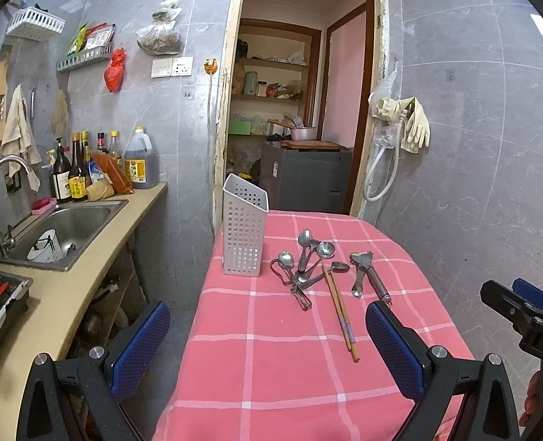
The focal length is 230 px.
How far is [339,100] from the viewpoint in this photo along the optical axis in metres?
1.646

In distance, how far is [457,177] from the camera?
0.664 m

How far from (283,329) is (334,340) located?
7.6 cm

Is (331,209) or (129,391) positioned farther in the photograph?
(331,209)

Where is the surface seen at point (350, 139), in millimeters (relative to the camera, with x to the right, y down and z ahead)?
(555, -582, 1532)

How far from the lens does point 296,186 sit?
1.459 metres

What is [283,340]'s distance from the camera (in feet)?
0.963

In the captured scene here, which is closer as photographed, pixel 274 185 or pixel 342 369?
pixel 342 369

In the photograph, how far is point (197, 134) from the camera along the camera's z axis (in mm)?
889

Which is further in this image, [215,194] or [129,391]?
[215,194]

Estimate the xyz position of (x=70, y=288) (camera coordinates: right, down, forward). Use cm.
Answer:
(-37.7, 11.9, 30.3)

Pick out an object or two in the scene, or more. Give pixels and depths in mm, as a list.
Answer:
- utensils [310,266]: 494 mm
- pink cloth [272,369]: 245 mm
- white caddy [243,233]: 401 mm

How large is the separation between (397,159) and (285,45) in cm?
179.4

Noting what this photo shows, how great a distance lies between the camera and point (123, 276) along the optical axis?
2.882 feet

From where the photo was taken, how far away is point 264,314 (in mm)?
344

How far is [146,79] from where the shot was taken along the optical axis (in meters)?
0.737

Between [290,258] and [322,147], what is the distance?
1116 mm
